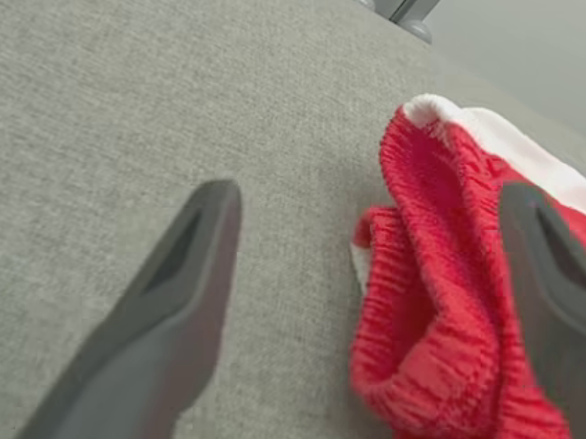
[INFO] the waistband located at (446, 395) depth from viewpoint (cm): 15
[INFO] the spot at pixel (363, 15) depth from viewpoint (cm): 33
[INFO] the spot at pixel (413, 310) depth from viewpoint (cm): 18
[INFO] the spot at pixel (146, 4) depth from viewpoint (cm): 24
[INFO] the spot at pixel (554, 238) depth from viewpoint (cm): 9
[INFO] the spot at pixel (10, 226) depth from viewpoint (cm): 16
